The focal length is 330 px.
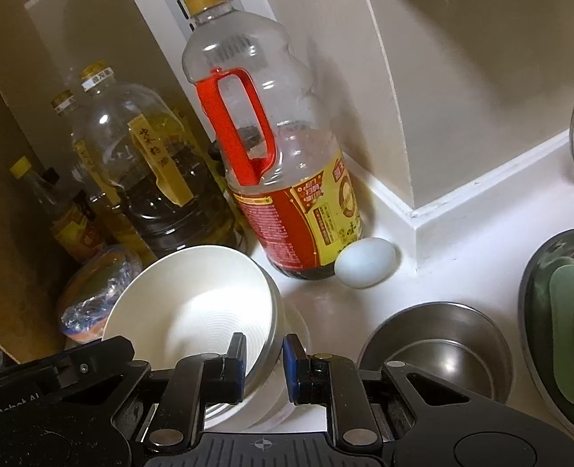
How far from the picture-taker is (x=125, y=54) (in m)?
0.423

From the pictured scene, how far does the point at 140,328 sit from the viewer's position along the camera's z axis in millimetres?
180

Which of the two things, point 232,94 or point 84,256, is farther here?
point 84,256

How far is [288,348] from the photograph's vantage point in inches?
4.49

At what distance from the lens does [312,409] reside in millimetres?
238

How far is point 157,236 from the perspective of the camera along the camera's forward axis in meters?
0.340

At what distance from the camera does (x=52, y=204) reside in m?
0.391

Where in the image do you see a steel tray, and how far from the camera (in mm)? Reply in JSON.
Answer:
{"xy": [538, 266], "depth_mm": 222}

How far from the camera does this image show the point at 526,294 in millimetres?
210

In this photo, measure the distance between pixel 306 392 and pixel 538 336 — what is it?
219 mm

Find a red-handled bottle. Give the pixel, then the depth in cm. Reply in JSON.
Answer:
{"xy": [286, 169], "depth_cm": 26.4}

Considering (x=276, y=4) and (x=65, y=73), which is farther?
(x=65, y=73)

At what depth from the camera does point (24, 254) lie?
351 mm

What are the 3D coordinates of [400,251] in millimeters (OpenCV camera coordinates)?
(117, 17, 327)

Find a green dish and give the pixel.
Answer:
(564,332)

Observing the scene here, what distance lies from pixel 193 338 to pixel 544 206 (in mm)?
393

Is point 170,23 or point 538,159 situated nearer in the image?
point 538,159

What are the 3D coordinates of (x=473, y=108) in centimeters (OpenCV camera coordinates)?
(16.4, -11.2, 24.3)

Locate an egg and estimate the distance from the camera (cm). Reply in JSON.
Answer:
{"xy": [365, 262], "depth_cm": 29.6}

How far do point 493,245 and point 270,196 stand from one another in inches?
9.15

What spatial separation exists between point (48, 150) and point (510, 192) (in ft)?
2.210

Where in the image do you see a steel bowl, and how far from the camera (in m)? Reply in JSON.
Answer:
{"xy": [441, 355], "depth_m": 0.235}
